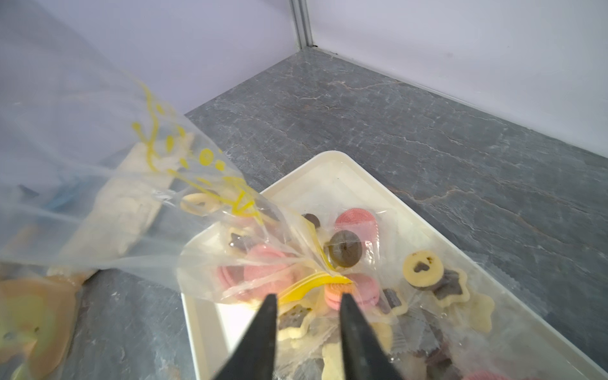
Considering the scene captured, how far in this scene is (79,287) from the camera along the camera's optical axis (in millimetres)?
264

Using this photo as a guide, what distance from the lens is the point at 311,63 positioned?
0.506 meters

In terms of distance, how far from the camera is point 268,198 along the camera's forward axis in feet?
0.900

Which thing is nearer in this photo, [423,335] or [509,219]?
[423,335]

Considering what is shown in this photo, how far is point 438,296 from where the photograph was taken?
0.523 ft

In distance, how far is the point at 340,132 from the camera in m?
0.337

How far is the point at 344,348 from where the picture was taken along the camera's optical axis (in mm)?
68

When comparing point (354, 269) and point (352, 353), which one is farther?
point (354, 269)

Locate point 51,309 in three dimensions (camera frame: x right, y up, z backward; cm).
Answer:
(-26.4, -11.6, -23.2)

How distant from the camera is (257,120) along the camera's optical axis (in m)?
0.414

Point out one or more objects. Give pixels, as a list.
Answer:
- yellow zip strip (317, 284)

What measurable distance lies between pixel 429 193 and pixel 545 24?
0.651ft

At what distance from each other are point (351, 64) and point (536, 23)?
0.954 ft

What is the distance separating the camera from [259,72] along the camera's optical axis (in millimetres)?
561

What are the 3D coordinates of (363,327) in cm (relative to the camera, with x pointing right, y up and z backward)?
(1.9, -4.0, -6.8)

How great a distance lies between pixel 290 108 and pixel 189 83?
0.259 metres

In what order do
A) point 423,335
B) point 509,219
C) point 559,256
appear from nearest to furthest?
point 423,335
point 559,256
point 509,219

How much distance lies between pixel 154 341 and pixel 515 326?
30.6cm
